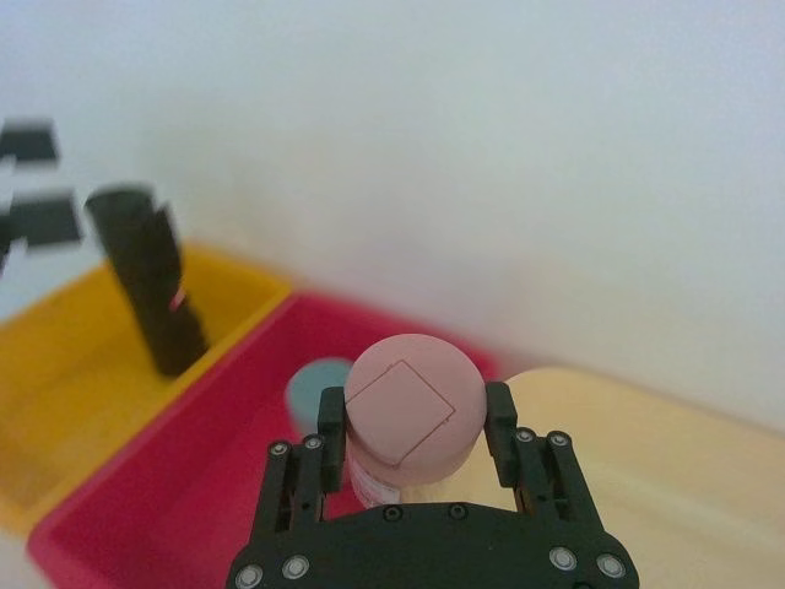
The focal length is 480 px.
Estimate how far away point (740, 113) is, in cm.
21.9
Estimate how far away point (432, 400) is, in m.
0.166
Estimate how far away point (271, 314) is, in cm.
32.9
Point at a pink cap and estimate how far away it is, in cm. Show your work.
Position in the image: (407, 411)
Endpoints: (413, 333), (419, 484)
Apparent size = √((419 - 413)² + (484 - 333)²) = 151 px
Real size ≈ 5.2 cm
Depth = focal length · real size / apparent size = 480 · 5.2 / 151 = 16.5 cm
